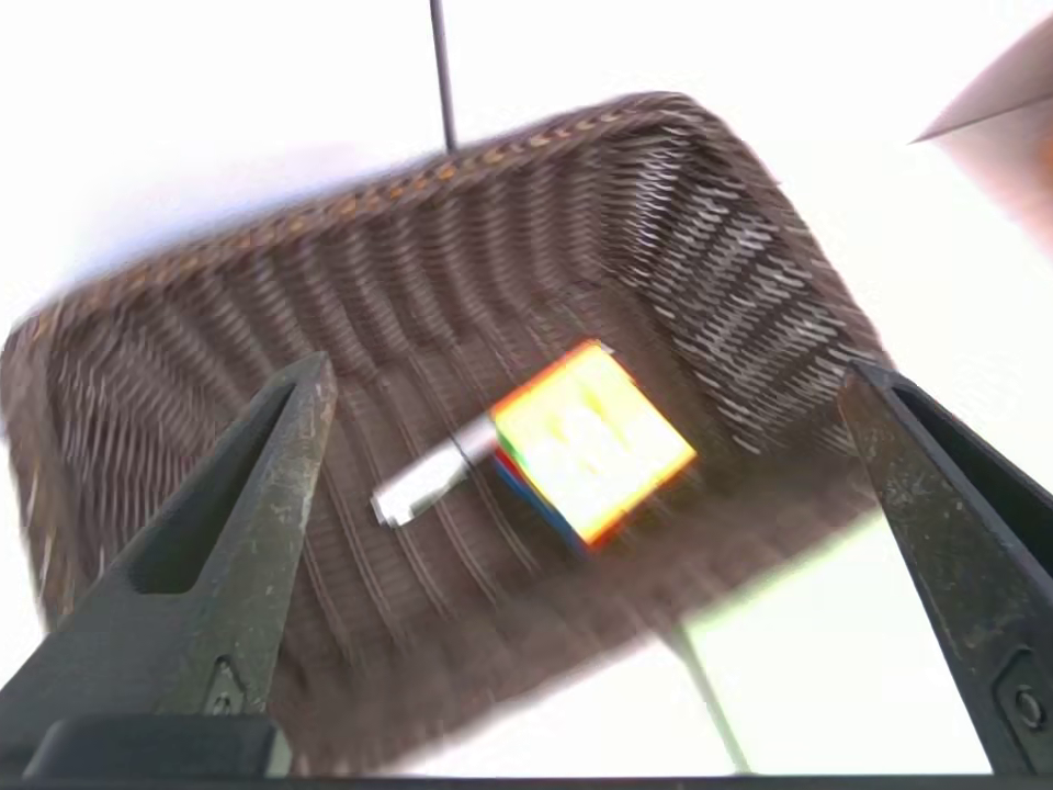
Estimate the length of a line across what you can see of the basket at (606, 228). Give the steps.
True size ≈ 19.6 cm
Opposite edges: (326, 198), (556, 675)
Size in the image = sqrt((556 - 326)^2 + (675 - 198)^2) = 530 px
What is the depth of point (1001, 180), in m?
0.430
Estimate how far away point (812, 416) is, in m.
0.292
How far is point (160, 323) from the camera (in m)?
0.283
